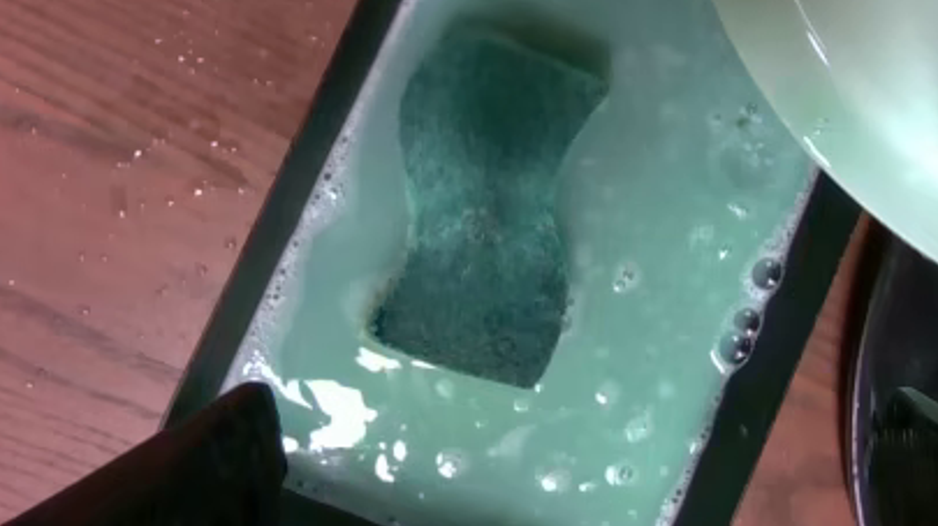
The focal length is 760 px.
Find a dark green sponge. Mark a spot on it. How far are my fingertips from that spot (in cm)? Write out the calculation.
Where the fingertips would meet: at (567, 428), depth ~ 9.5 cm
Dark green sponge: at (492, 207), depth ~ 27.8 cm
Forward = object depth - fingertip depth = 27.8 - 9.5 = 18.3 cm
Right of the fingertips ~ -3.0 cm
Down from the fingertips ~ -1.7 cm
Distance = sqrt(forward**2 + right**2 + down**2) = sqrt(18.3**2 + (-3.0)**2 + (-1.7)**2) = 18.6 cm
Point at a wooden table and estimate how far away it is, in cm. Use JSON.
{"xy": [63, 91], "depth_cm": 26.7}
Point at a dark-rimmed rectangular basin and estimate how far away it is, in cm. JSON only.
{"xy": [332, 184], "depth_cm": 27.0}
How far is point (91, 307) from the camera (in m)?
0.27
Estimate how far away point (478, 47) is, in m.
0.28
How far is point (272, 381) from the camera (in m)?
0.27
